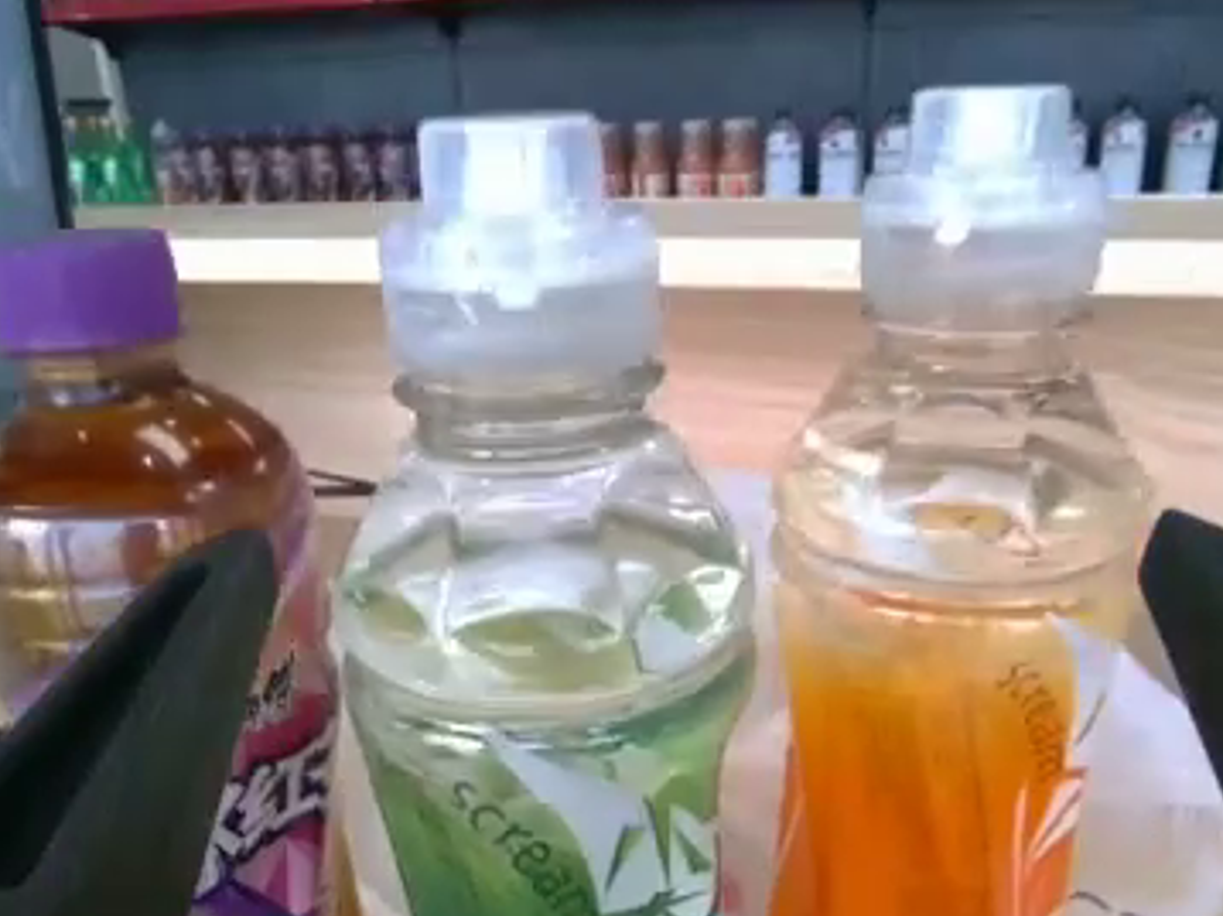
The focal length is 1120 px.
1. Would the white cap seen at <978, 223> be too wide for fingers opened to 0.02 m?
yes
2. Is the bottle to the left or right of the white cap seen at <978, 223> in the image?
left
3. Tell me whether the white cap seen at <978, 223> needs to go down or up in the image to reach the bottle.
down
